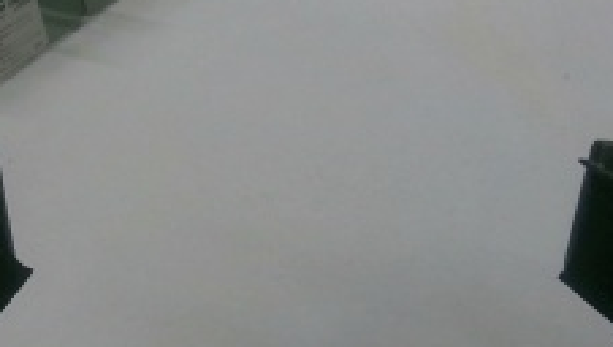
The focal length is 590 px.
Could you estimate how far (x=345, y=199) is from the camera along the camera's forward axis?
0.198 meters

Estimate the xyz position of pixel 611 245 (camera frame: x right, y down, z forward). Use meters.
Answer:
(0.043, 0.010, 0.088)

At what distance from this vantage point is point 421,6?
0.298 meters

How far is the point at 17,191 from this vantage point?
197 millimetres

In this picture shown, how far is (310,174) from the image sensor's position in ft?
0.677

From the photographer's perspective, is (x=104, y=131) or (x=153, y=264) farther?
(x=104, y=131)

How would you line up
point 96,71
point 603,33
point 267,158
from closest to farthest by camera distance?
point 267,158
point 96,71
point 603,33

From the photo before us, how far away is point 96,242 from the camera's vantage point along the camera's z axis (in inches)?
7.13

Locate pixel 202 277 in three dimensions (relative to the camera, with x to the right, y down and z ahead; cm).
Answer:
(-3.1, 3.1, 17.2)

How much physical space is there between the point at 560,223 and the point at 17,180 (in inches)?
7.19

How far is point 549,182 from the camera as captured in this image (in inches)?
8.06

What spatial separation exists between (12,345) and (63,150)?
8.4cm

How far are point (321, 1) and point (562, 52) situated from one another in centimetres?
11.5

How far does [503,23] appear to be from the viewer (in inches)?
11.21

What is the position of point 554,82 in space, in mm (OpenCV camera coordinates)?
(99, -37, 249)

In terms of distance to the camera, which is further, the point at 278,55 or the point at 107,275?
the point at 278,55

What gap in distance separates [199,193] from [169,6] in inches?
5.61

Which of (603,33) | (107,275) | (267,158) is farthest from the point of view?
(603,33)

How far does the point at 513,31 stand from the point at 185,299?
19.8 cm

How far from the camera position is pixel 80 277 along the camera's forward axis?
0.171 metres

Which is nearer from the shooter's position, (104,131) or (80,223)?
(80,223)

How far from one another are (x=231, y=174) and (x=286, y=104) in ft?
0.149

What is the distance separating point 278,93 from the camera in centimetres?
24.2
